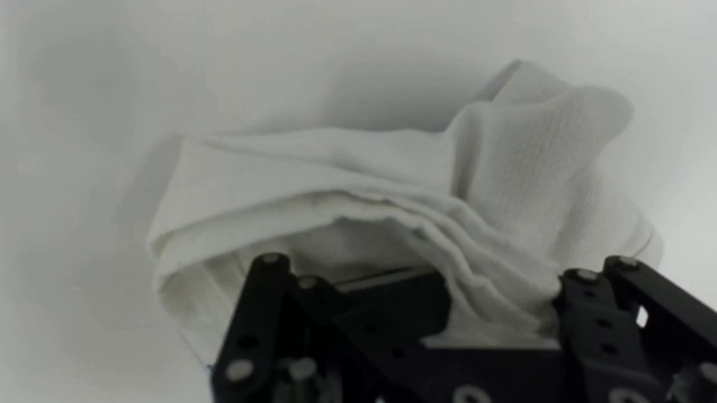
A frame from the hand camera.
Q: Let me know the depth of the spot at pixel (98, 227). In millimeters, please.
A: 142 millimeters
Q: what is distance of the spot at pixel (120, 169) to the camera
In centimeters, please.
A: 13.3 centimeters
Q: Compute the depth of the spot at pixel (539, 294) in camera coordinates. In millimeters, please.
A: 126 millimeters
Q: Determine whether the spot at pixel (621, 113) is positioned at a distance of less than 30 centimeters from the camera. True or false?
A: True
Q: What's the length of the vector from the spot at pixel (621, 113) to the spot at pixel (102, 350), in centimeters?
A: 21.4 centimeters
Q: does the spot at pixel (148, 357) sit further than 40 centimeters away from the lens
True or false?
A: False
